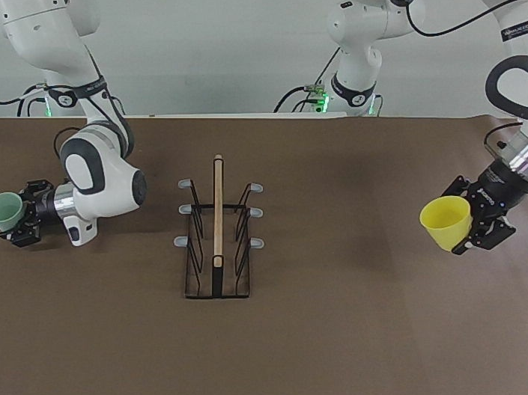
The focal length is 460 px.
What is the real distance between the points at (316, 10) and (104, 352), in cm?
140.8
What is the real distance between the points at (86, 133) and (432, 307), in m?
0.77
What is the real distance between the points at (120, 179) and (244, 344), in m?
0.40
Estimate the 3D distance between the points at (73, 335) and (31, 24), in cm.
56.6
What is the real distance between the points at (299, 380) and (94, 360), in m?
0.39
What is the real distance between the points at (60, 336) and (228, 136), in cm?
63.5
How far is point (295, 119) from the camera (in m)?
1.25
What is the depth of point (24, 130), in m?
1.21
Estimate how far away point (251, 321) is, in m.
0.92
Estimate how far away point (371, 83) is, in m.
1.27
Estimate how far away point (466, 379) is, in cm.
85.5
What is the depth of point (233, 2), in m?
1.65
